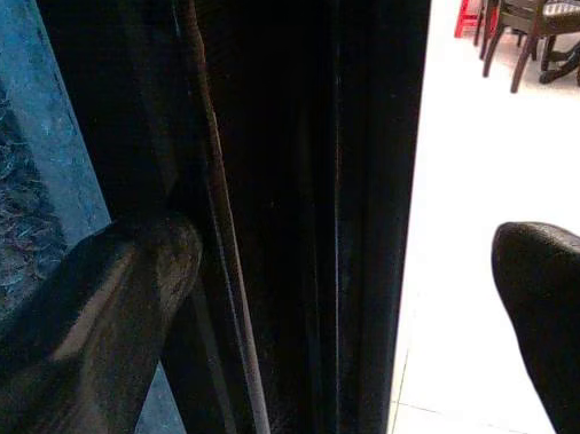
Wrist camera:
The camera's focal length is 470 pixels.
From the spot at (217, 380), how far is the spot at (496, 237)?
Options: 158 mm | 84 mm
84 mm

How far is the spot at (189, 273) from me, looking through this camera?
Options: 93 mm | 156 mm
93 mm

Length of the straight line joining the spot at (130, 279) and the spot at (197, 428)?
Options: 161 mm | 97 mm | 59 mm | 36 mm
97 mm

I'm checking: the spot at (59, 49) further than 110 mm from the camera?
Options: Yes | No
No

